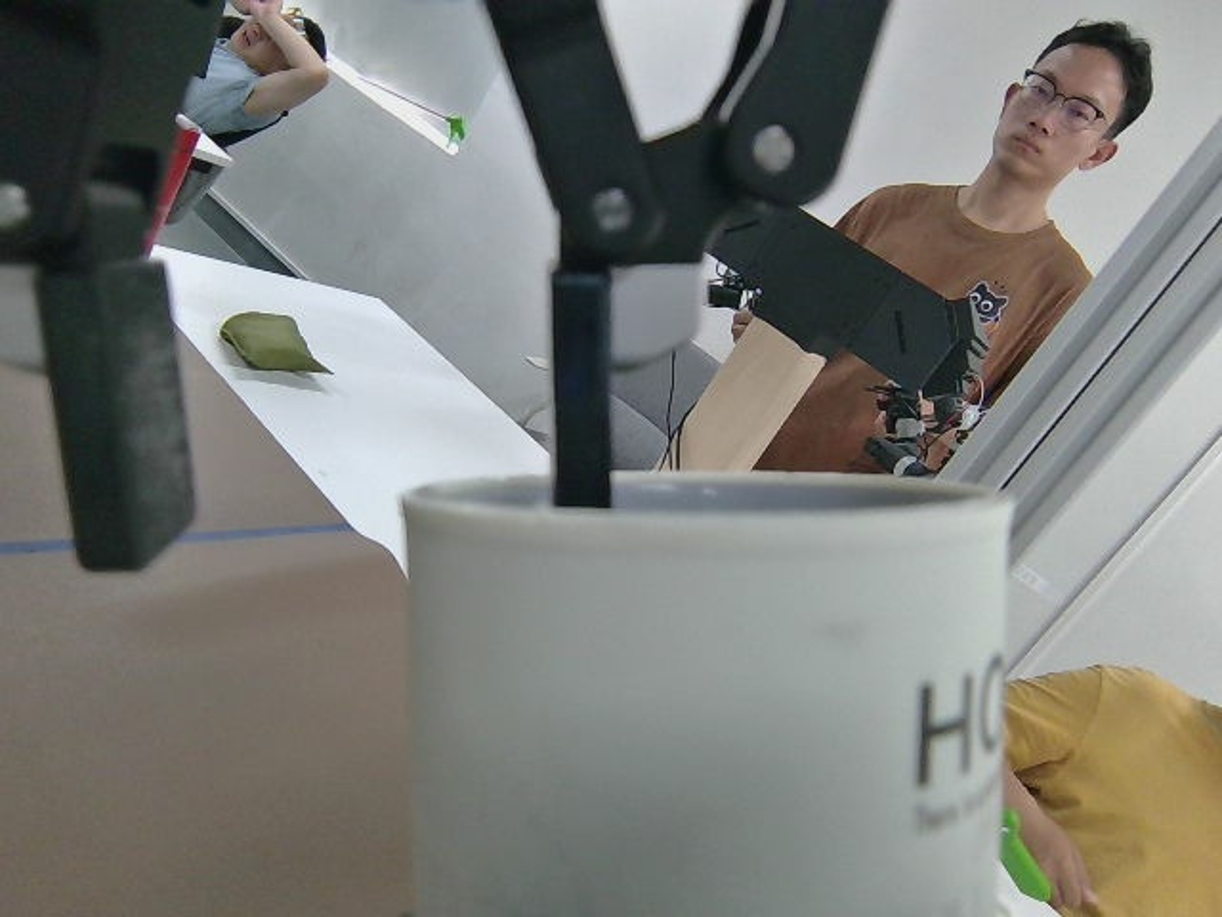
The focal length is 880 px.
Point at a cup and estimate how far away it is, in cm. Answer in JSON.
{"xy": [711, 696], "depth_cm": 10.3}
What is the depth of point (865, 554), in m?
0.107
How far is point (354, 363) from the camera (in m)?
1.365
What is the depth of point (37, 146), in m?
0.098
